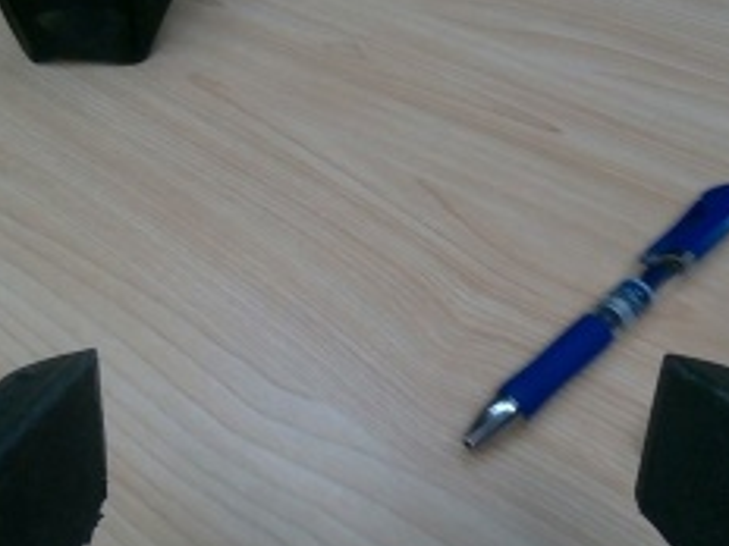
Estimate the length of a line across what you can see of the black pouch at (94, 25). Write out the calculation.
Actual span: about 6.5 cm
Endpoints: (7, 25), (161, 25)
Span in pixels = 161 - 7 = 154 px
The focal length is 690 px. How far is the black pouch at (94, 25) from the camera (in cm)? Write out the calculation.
Depth = focal length * actual span / span in pixels = 690 * 6.5 / 154 = 29.1 cm
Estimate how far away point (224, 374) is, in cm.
19.5
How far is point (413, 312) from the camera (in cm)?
20.6
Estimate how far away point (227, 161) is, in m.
0.256
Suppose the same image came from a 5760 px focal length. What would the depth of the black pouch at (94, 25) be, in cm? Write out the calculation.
Depth = focal length * actual span / span in pixels = 5760 * 6.5 / 154 = 243.1 cm
